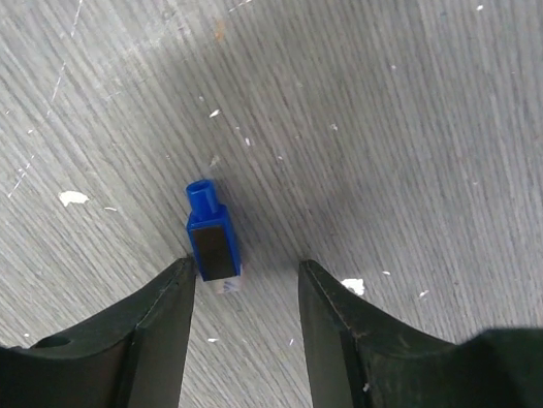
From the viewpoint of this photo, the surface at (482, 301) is 6.4 inches away.
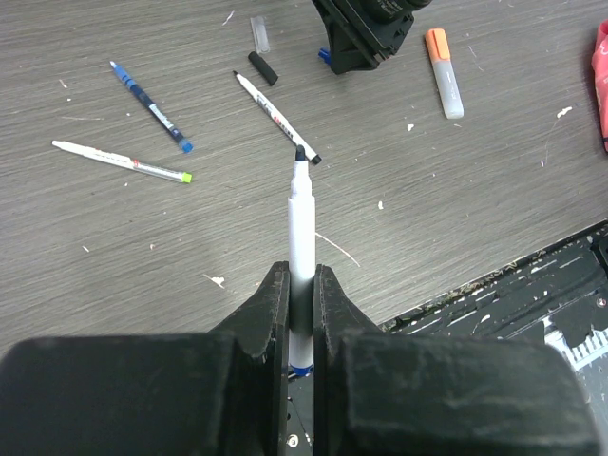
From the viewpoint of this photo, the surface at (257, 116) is 15.6 inches away.
